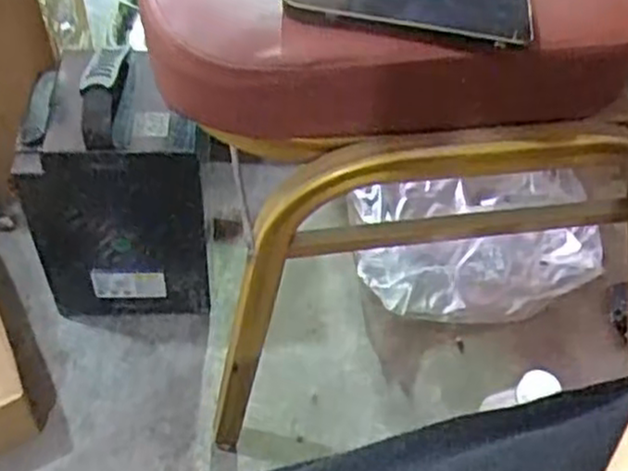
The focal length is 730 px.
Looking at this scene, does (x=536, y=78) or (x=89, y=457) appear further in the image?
(x=89, y=457)

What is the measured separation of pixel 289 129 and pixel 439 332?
47.7 cm

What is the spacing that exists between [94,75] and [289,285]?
0.37m

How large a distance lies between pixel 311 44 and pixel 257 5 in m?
0.05

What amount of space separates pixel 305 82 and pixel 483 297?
555 mm

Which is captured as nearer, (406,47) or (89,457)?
(406,47)

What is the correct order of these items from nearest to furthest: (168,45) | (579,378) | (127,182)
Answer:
1. (168,45)
2. (127,182)
3. (579,378)

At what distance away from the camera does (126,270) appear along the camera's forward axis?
31.76 inches

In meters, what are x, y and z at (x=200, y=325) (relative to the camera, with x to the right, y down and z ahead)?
(-0.134, 0.107, 0.864)

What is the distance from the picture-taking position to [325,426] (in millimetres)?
817

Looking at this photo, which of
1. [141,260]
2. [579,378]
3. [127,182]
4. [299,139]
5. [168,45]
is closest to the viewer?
[168,45]

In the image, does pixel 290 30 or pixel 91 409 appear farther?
pixel 91 409

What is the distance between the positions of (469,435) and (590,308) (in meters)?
0.63

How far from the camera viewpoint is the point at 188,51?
1.487 feet

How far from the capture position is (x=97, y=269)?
0.80 m

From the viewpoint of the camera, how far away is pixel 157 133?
679 millimetres

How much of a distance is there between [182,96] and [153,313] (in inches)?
17.25

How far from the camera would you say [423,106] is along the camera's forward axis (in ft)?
1.65

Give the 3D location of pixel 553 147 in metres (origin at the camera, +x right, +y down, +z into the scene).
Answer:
(0.173, -0.063, 0.531)

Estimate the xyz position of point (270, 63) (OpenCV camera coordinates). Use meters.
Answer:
(-0.027, -0.107, 0.454)

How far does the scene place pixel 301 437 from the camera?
0.81m

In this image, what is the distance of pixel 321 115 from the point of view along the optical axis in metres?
0.49

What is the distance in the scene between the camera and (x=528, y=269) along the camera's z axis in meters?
0.97
